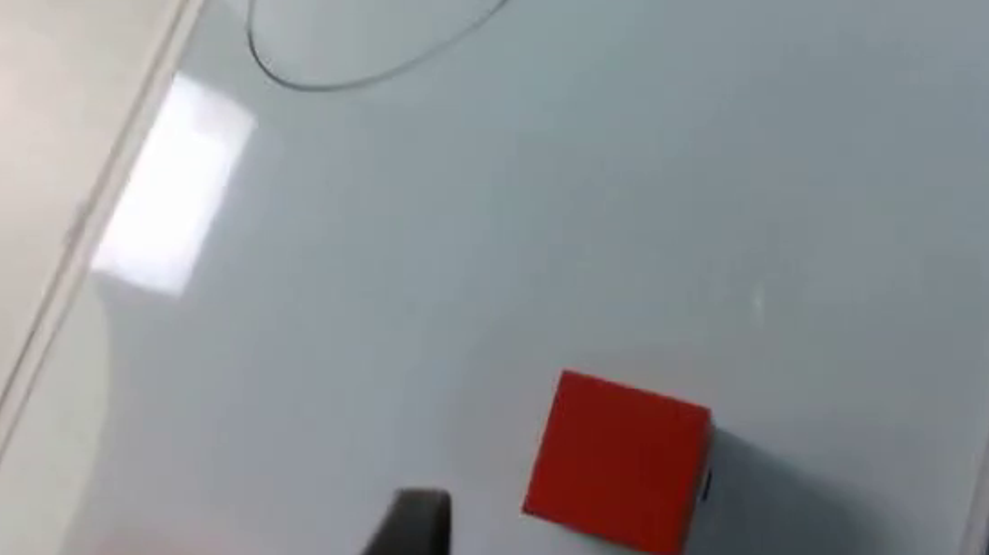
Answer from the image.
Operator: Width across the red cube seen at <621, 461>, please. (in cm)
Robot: Probably around 5.1 centimeters.
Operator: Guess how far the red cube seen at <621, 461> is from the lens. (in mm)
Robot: 350 millimeters, roughly.
